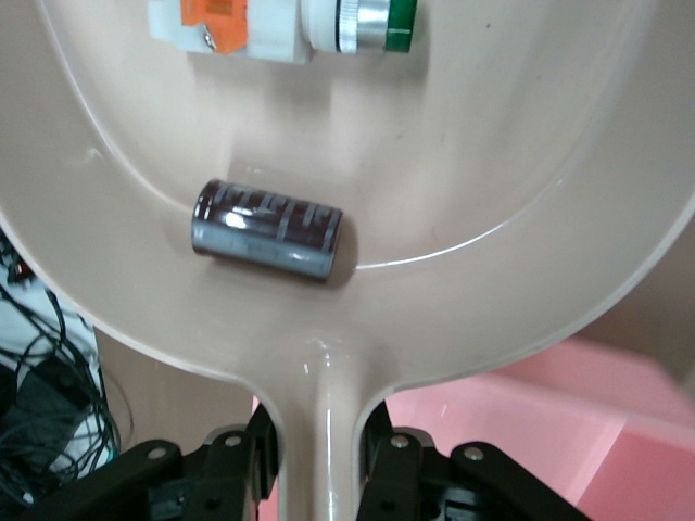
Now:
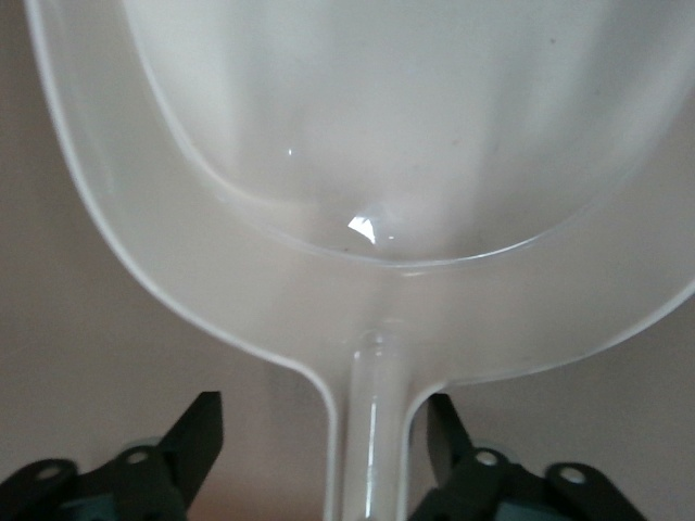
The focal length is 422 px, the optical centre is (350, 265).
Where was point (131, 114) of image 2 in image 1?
out of view
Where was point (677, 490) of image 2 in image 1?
out of view
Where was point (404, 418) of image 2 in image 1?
moved
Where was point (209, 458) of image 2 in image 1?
on the gripper
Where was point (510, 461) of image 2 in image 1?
on the gripper
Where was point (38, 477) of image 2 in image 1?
on the gripper
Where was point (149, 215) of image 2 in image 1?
out of view
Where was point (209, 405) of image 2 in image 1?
on the gripper
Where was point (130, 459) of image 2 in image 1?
on the gripper
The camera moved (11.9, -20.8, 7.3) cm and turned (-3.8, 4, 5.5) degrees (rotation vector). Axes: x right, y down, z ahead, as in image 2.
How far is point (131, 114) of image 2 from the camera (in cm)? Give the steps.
In image 1: out of view, so can't triangulate
Estimated depth ≈ 15.7 cm
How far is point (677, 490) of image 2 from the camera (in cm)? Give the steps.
In image 1: out of view, so can't triangulate
Estimated depth ≈ 22.4 cm
